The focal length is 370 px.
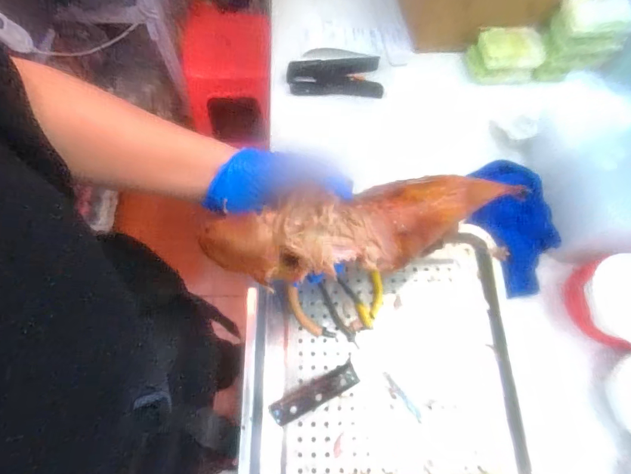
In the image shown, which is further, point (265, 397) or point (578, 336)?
point (578, 336)

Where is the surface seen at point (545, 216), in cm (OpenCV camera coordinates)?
(32.7, -2.9, 52.8)

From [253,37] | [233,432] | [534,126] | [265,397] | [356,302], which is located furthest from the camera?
[253,37]

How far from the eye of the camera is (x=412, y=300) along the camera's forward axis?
0.509 meters

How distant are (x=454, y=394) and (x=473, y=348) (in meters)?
0.064

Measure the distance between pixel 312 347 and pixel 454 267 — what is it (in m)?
0.225

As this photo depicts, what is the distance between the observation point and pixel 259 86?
1159 mm

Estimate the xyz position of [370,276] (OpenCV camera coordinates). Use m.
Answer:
(0.076, 0.055, 0.518)

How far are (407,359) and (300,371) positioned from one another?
0.448 feet

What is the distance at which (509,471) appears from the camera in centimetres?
41.8

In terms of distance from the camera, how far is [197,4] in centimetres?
127.3

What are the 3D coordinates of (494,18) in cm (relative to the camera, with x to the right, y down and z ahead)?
(30.9, -37.8, 64.4)

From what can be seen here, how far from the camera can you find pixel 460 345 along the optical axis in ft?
1.587

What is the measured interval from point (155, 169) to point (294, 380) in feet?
0.969

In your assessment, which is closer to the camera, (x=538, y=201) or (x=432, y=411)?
(x=432, y=411)

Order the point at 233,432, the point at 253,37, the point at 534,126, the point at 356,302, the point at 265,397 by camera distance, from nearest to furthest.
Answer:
the point at 233,432
the point at 265,397
the point at 356,302
the point at 534,126
the point at 253,37

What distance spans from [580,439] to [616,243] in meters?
0.279

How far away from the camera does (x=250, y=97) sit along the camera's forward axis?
1199 mm

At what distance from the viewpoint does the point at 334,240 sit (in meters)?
0.326

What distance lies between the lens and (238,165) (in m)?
0.341

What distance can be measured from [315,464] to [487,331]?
10.57 inches

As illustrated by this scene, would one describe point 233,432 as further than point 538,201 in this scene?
No

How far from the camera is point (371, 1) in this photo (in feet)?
2.610
